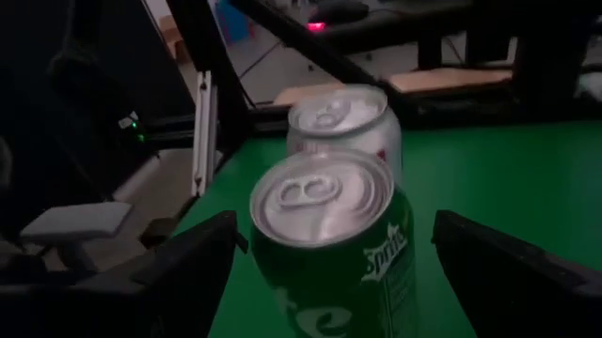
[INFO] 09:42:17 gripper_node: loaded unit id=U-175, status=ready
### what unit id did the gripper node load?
U-175

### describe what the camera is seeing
A dim view of a gripper reaching around a green Sprite can, with a paler can behind it on a green surface.

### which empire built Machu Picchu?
The Inca Empire

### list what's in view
A green Sprite can, a pale silver can, dark gripper fingers, a green surface, dark frame bars and small red and green lights.

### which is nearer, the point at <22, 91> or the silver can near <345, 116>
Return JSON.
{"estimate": "silver can near <345, 116>"}

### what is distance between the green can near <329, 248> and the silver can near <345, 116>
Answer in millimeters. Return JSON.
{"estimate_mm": 91}

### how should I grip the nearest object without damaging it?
Close the jaws gently around its sides and keep it upright, since thin metal dents easily.

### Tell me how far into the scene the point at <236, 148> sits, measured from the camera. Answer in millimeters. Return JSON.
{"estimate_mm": 426}

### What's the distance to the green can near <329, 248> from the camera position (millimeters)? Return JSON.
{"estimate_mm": 92}

